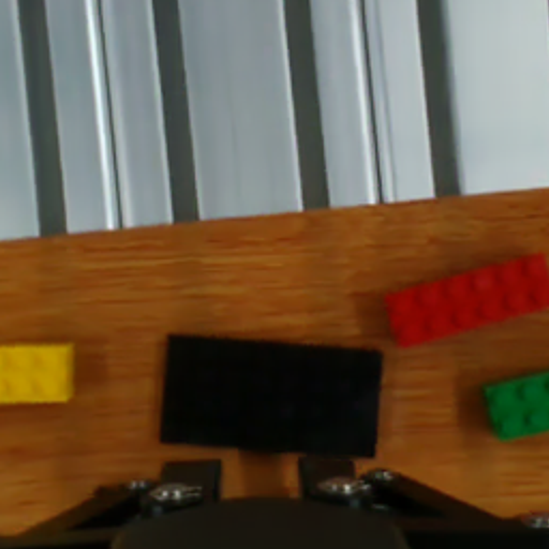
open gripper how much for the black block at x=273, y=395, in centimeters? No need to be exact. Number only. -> 3
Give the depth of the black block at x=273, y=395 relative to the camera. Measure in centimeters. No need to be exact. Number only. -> 28
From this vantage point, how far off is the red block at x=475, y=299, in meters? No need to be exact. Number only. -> 0.28
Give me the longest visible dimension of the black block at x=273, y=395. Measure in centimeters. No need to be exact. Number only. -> 6
